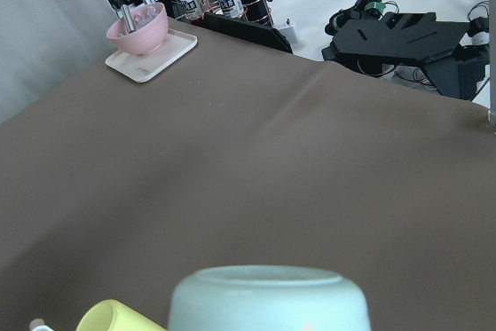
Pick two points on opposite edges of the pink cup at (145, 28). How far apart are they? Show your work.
Real size ~ 16.9 cm
Opposite edges: (118, 46), (166, 16)
Apparent size = sqrt((166 - 118)**2 + (46 - 16)**2) = 57 px
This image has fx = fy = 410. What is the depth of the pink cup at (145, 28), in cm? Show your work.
Distance = focal length * real size / apparent size = 410 * 16.9 / 57 = 121.6 cm
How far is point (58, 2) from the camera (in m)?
1.818
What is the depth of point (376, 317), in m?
0.448
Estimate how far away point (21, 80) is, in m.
1.813
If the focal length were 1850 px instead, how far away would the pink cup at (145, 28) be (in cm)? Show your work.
Distance = focal length * real size / apparent size = 1850 * 16.9 / 57 = 548.5 cm
